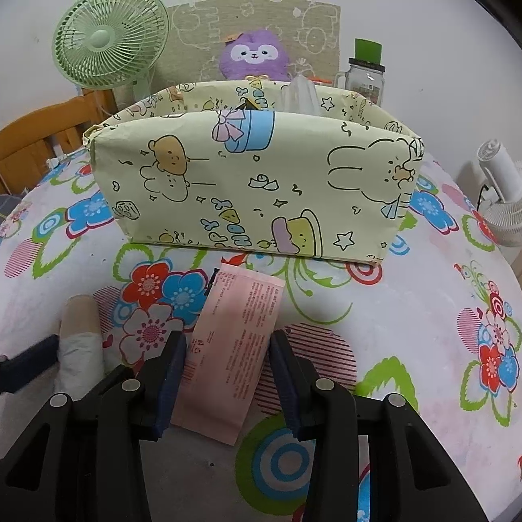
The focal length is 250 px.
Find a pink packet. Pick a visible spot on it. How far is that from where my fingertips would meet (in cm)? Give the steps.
Where the fingertips would meet: at (229, 343), depth ≈ 12.9 cm
Pink packet: at (234, 327), depth ≈ 12.0 cm
Forward = object depth − fingertip depth = 12.0 − 12.9 = -0.9 cm
Right of the fingertips ≈ 0.2 cm
Down from the fingertips ≈ -1.1 cm
Distance = √(forward² + right² + down²) = √((-0.9)² + 0.2² + (-1.1)²) = 1.4 cm
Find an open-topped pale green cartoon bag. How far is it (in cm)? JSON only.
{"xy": [225, 171], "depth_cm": 11.7}
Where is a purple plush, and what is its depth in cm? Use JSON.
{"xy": [239, 62], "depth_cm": 33.2}
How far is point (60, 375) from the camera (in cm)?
10.4
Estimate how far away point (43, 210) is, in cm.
25.5
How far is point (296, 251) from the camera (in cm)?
15.5
